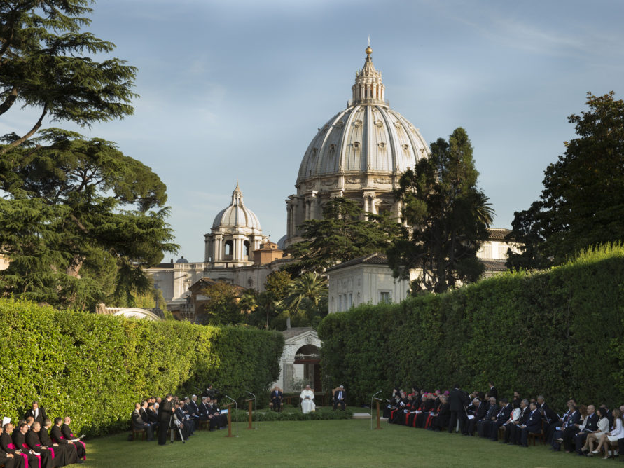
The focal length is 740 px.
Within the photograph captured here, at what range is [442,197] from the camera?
41.8 m

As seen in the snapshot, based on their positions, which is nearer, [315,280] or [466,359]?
[466,359]

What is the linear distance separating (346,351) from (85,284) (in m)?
12.5

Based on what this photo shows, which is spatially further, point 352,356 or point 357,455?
point 352,356

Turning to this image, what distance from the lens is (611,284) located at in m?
16.0

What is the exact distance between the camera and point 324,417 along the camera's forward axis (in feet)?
85.8

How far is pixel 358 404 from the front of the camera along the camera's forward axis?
30.9 metres

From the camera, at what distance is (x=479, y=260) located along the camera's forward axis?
134ft

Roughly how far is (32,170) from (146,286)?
7371mm

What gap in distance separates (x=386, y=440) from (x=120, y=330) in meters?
7.81

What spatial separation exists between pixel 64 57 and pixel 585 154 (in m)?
20.9

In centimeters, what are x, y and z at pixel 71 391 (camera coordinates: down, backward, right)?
(387, -1826, -589)

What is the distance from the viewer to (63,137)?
2325cm

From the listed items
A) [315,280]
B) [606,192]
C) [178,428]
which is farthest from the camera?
[315,280]

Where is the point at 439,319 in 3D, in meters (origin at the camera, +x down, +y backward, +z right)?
(2.82, -24.38, 4.19)

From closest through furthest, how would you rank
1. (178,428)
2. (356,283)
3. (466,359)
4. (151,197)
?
(178,428) < (466,359) < (151,197) < (356,283)

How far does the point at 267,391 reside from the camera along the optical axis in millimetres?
32356

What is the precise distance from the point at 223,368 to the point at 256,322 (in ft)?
144

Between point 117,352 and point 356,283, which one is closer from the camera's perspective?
point 117,352

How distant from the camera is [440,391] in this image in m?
23.5

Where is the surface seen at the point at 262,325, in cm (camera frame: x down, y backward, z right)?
(868, -7053, -472)

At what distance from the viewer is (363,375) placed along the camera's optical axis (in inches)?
1185

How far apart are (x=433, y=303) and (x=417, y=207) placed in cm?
1645
